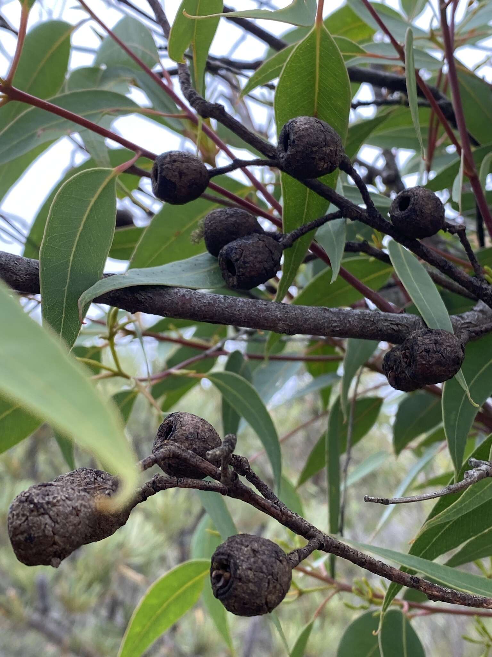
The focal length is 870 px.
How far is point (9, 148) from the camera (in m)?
0.342
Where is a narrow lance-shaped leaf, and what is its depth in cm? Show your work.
Location: (310, 98)
Opposite edges: (281, 299), (322, 23)
Apparent size = sqrt((322 - 281)^2 + (299 - 23)^2) = 279 px
Physical size: about 9.2 cm
Distance = focal length * physical size / apparent size = 870 * 9.2 / 279 = 28.7 cm
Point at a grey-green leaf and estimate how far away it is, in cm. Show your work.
Location: (76, 246)
Opposite edges: (56, 332), (94, 169)
Apparent size = sqrt((94 - 56)^2 + (332 - 169)^2) = 167 px
Physical size: about 5.5 cm
Distance = focal length * physical size / apparent size = 870 * 5.5 / 167 = 28.7 cm
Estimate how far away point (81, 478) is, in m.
0.209
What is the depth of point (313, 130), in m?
0.262
